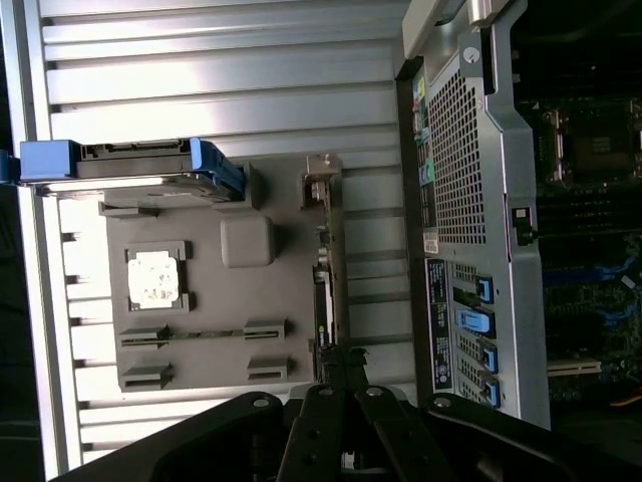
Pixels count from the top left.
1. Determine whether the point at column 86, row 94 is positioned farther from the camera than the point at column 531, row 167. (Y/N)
Y
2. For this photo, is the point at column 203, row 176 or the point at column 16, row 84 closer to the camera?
point at column 203, row 176
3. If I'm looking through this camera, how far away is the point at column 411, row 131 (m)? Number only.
0.348
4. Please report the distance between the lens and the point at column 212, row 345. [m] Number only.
0.360
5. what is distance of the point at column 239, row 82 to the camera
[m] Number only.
0.362
